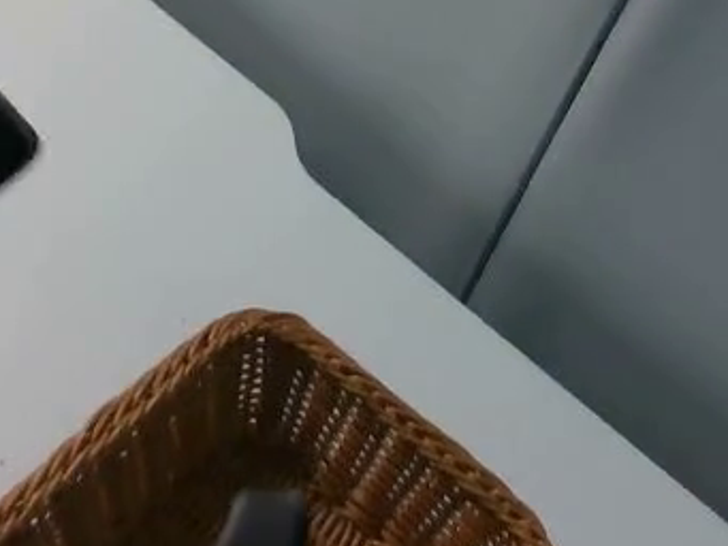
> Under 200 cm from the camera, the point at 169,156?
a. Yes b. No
a
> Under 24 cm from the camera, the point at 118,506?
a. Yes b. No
b
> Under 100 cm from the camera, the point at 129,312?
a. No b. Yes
b
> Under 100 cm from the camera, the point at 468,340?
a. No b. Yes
b
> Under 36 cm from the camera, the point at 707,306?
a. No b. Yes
a
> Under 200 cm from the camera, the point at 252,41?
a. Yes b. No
a
